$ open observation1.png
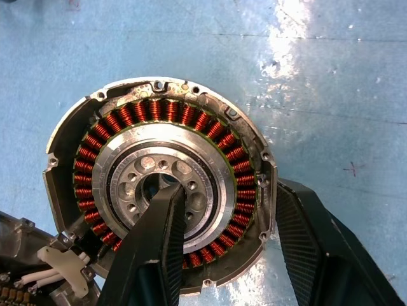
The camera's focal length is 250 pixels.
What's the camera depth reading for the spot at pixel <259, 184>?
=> roughly 0.105 m
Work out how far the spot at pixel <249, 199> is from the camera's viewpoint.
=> roughly 0.104 m
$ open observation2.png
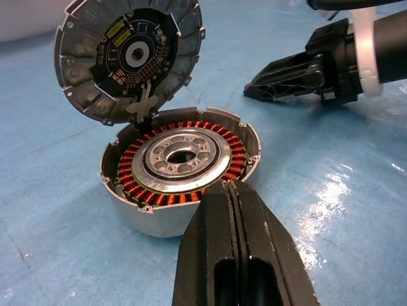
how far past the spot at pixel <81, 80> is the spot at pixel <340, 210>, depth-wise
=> roughly 0.021 m
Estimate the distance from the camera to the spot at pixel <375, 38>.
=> roughly 0.160 m
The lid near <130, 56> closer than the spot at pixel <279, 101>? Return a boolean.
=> true
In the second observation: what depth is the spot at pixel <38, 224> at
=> roughly 0.150 m
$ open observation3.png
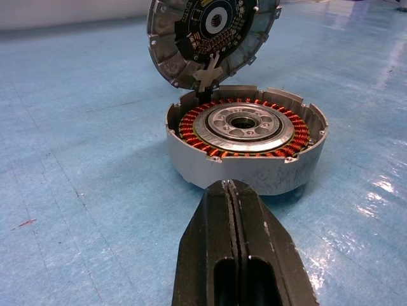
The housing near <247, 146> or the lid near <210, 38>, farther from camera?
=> the lid
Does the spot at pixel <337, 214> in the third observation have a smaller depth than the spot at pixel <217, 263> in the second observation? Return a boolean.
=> false
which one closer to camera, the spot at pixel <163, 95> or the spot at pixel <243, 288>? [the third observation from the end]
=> the spot at pixel <163, 95>
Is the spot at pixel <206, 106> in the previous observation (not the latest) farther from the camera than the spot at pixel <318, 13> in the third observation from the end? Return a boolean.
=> true
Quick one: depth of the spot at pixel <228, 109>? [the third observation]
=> roughly 0.162 m
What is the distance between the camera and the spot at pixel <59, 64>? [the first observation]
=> roughly 0.156 m
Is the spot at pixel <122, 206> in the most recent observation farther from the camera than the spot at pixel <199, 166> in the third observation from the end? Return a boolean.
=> true
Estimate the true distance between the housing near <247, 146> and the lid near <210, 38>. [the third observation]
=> roughly 0.073 m
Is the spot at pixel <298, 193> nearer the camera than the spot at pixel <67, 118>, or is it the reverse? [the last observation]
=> the spot at pixel <298, 193>
